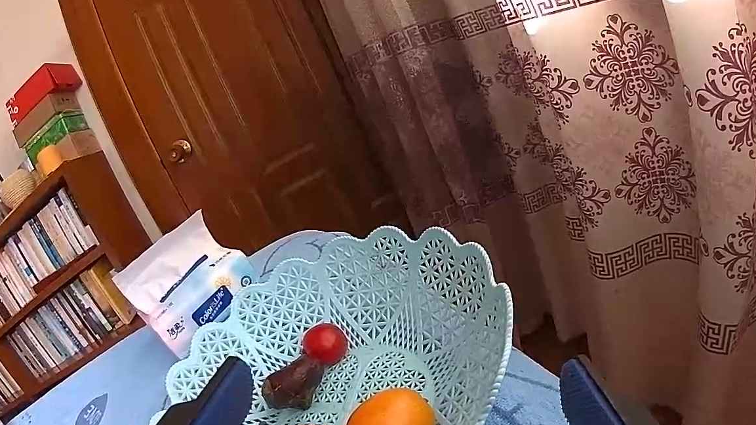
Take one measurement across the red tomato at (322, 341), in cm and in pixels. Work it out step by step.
Actual size ≈ 3.0 cm
Edge pixels: (304, 332), (346, 353)
Size in pixels = √((346 - 304)² + (353 - 332)²) = 47 px
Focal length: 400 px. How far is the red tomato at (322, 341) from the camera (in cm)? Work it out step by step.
Distance = focal length · actual size / size in pixels = 400 · 3.0 / 47 = 25.5 cm
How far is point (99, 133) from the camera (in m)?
0.987
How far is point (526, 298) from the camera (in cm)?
99.5
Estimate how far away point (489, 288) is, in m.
0.194
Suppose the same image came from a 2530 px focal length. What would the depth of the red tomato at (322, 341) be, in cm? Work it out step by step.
Distance = focal length · actual size / size in pixels = 2530 · 3.0 / 47 = 161.5 cm
